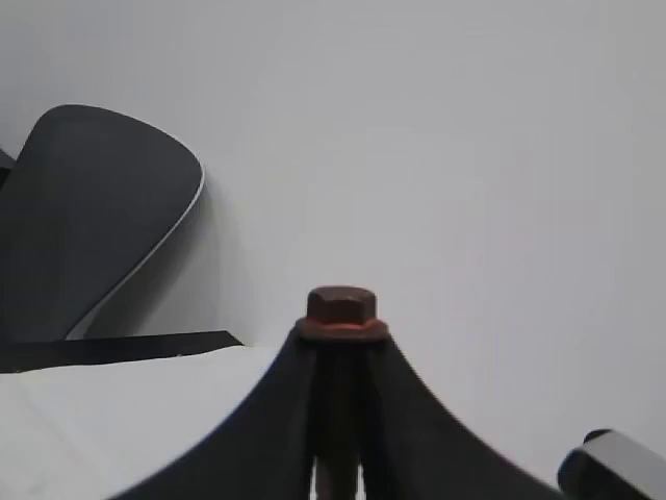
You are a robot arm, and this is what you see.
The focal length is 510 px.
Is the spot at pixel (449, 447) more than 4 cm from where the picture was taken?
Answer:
yep
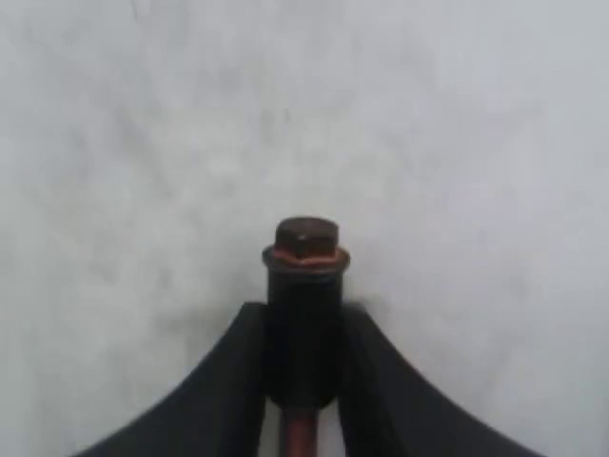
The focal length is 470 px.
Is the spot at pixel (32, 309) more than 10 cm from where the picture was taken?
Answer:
yep
